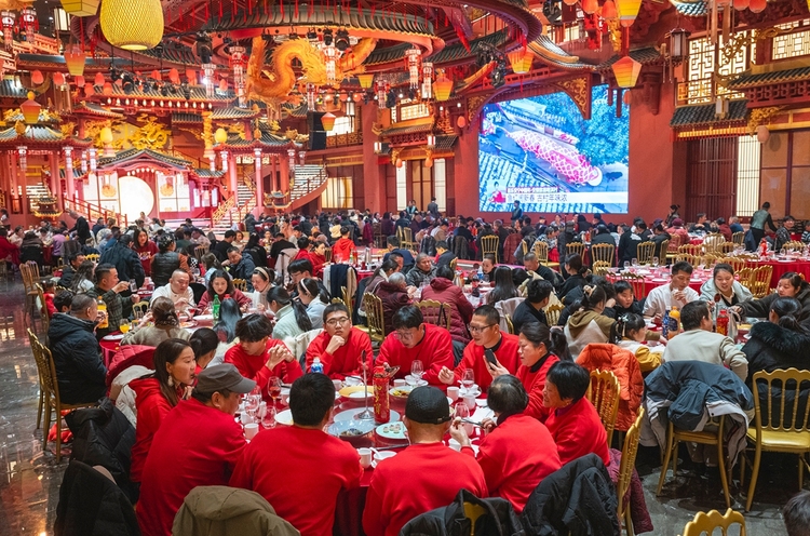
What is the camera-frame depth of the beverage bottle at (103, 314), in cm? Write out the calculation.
Opposite edges: (100, 296), (100, 328)
Real size across the view ≈ 27.4 cm
Size in pixels = 328 - 296 = 32 px
Focal length ≈ 660 px
Depth = focal length × real size / size in pixels = 660 × 27.4 / 32 = 565.1 cm
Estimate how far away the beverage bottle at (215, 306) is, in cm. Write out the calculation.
Opposite edges: (216, 293), (215, 322)
Real size across the view ≈ 23.9 cm
Size in pixels = √((216 - 215)² + (322 - 293)²) = 29 px
Depth = focal length × real size / size in pixels = 660 × 23.9 / 29 = 543.9 cm
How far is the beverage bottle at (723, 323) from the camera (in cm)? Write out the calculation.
Opposite edges: (723, 308), (721, 334)
Real size across the view ≈ 18.8 cm
Size in pixels = √((723 - 721)² + (334 - 308)²) = 26 px
Depth = focal length × real size / size in pixels = 660 × 18.8 / 26 = 477.2 cm
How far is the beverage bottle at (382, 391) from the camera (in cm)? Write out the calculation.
Opposite edges: (380, 366), (381, 424)
Real size across the view ≈ 28.0 cm
Size in pixels = √((381 - 380)² + (424 - 366)²) = 58 px
Depth = focal length × real size / size in pixels = 660 × 28.0 / 58 = 318.6 cm
